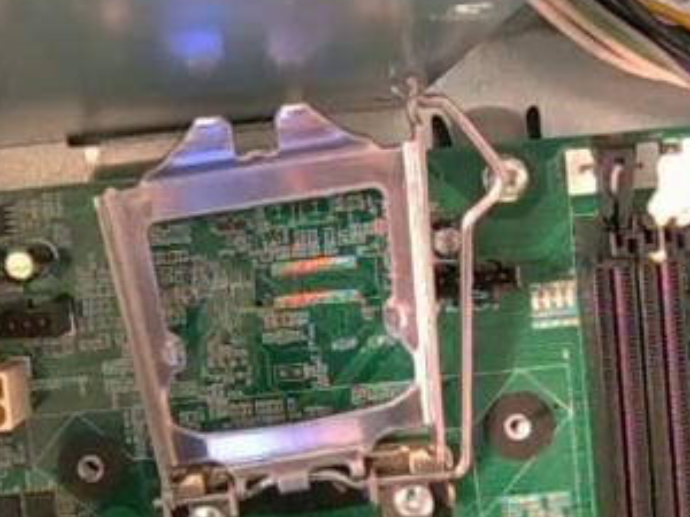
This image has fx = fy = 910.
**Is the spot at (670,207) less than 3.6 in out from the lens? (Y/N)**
N

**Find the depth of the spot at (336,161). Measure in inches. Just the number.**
5.2

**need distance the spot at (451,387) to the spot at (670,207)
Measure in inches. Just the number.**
1.8

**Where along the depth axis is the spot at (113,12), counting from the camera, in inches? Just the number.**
3.0

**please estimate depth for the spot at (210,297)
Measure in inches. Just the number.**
6.3

